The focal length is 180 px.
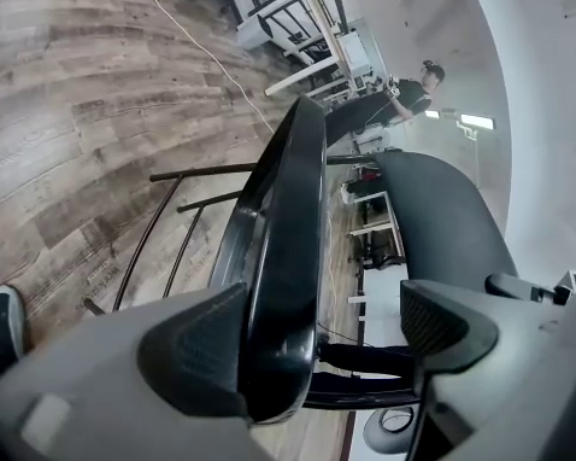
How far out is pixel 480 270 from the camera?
0.183 metres

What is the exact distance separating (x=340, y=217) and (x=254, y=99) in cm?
195.7

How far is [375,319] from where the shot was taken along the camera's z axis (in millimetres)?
2316

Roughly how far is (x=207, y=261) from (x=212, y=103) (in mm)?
876

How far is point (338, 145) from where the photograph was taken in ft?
11.807

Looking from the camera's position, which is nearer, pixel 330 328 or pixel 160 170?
pixel 160 170

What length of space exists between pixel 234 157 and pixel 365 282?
2.572 metres

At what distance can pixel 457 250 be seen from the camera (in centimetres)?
20.8

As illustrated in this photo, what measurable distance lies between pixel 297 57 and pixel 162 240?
3404 millimetres

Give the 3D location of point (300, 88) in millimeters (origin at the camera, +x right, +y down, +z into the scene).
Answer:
(109, -2113, 2215)

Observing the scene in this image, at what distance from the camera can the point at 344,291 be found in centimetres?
216.6

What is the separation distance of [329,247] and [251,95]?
1.702m

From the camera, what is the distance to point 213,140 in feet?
2.979

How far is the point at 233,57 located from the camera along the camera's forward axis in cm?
104.8

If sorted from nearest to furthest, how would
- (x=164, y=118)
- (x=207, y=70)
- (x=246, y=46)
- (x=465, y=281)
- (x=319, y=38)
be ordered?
(x=465, y=281) < (x=164, y=118) < (x=207, y=70) < (x=246, y=46) < (x=319, y=38)

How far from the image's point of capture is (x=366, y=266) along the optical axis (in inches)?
112.23

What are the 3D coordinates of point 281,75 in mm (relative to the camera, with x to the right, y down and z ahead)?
(-166, -1874, 1750)

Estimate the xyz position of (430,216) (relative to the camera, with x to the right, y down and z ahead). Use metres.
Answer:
(0.239, -0.015, 0.247)

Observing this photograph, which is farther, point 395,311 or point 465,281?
point 395,311

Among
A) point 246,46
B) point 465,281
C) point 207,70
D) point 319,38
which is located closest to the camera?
point 465,281

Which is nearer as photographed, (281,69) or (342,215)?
(281,69)

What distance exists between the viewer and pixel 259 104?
4.290 ft

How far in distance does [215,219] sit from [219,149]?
0.393 meters
